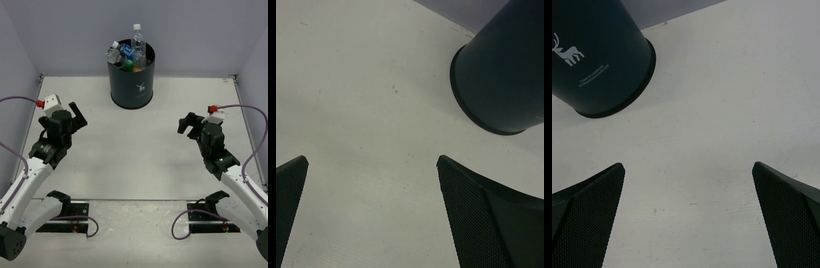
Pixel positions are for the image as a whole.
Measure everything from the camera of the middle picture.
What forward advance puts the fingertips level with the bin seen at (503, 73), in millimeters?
235mm
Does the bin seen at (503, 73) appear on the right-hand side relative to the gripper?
yes
